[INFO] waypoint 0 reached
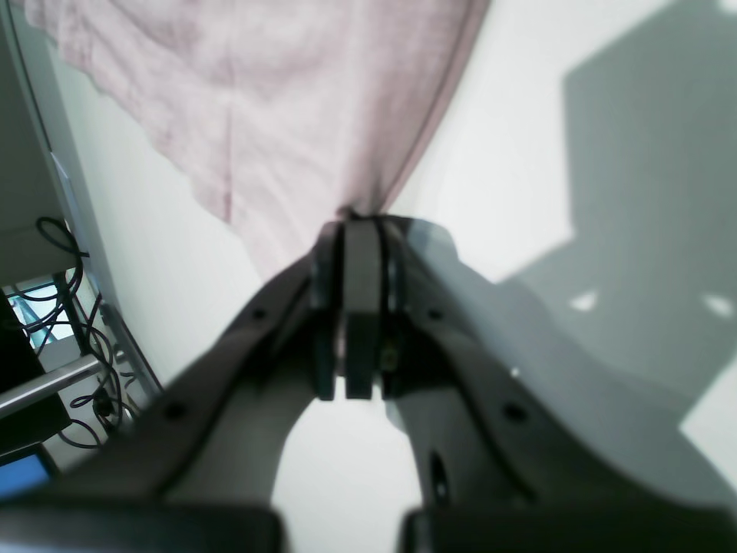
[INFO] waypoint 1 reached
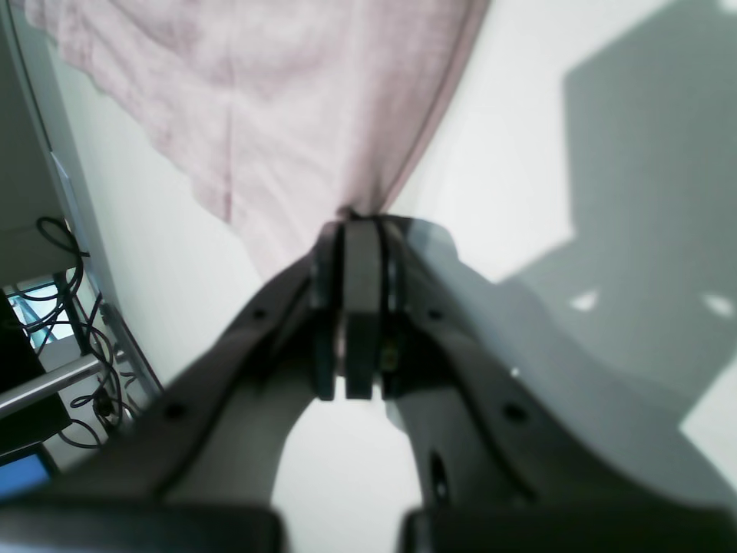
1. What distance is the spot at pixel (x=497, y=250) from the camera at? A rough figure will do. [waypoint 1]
4 inches
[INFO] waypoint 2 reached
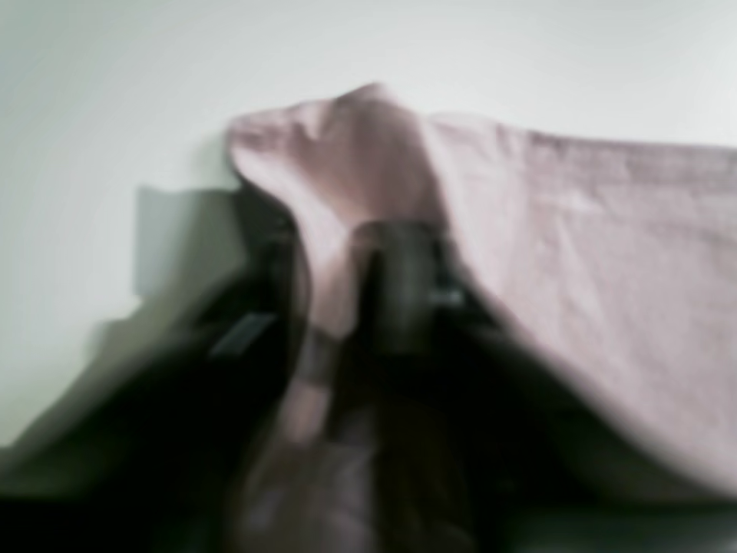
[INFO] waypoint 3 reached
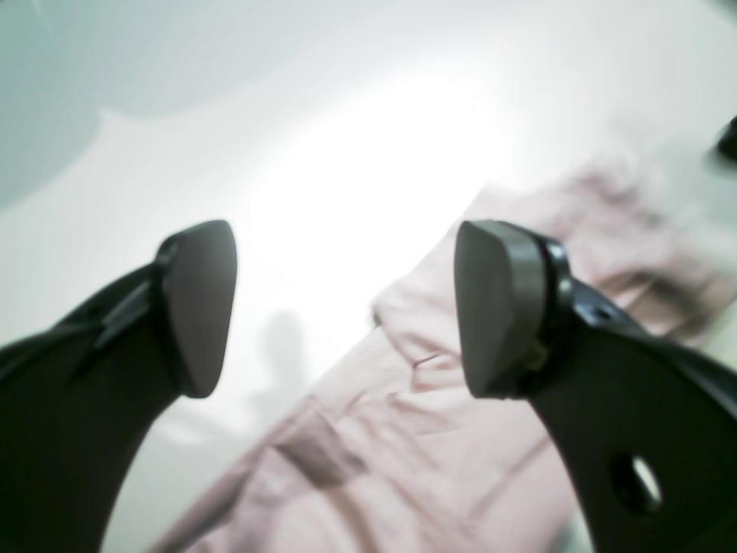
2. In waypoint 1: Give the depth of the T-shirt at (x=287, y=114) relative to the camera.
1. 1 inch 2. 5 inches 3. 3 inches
2
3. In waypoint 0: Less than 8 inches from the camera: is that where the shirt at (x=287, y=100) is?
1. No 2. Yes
2
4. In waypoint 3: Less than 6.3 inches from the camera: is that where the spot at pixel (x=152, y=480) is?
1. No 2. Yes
1
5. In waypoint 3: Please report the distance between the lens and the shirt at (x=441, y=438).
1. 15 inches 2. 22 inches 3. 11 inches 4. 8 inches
3
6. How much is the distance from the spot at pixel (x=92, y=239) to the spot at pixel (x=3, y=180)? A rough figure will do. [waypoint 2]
1 inch
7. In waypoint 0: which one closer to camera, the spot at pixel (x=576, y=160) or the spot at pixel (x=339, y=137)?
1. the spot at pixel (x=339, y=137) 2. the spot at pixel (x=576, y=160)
2
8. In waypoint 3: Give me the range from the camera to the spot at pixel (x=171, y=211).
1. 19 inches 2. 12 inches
2
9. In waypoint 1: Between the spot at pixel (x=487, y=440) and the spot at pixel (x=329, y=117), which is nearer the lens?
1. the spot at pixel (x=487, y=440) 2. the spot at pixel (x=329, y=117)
1
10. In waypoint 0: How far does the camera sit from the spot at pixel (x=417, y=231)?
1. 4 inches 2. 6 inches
1
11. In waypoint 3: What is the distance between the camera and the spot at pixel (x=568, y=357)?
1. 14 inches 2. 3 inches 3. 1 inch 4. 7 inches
2
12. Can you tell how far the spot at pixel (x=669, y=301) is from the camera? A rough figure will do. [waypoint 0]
3 inches
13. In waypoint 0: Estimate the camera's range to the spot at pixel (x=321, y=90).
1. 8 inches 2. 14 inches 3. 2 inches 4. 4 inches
4
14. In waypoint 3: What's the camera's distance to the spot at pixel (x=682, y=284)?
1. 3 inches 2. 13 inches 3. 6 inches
2
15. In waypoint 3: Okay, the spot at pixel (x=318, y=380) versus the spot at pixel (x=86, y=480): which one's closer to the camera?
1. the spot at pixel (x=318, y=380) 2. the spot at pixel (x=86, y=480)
2
